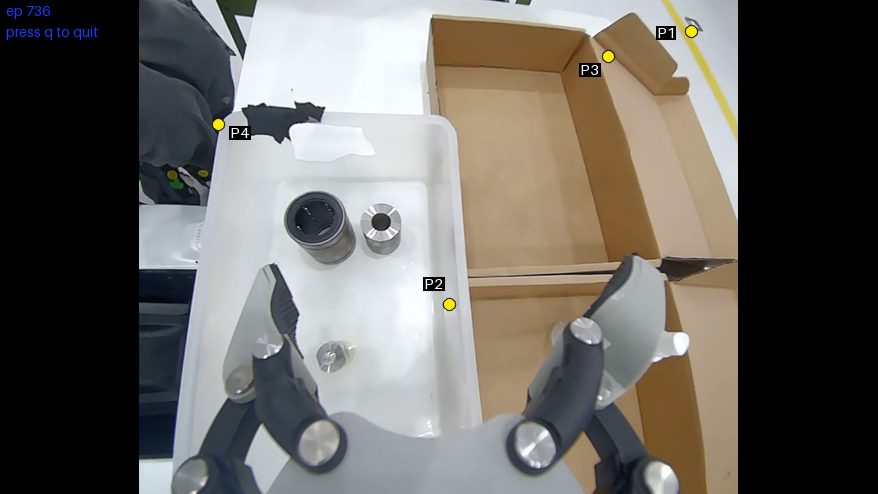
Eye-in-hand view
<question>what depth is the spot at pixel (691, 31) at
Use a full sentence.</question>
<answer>The camera's distance to the spot at pixel (691, 31) comes out to 158.1cm.</answer>
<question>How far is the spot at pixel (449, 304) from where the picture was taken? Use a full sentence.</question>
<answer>The estimated depth of the spot at pixel (449, 304) from the camera is 25.4cm.</answer>
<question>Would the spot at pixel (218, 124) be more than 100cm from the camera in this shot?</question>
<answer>no</answer>
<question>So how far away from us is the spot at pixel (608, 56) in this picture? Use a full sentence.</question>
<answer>The estimated depth of the spot at pixel (608, 56) from the camera is 38.0cm.</answer>
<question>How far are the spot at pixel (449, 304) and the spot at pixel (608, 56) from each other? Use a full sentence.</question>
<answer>In the real scene, the spot at pixel (449, 304) and the spot at pixel (608, 56) are separated by 41.0cm, point to point.</answer>
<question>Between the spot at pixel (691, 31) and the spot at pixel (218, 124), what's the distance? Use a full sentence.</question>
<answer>The distance from the spot at pixel (691, 31) to the spot at pixel (218, 124) is 248.8cm.</answer>
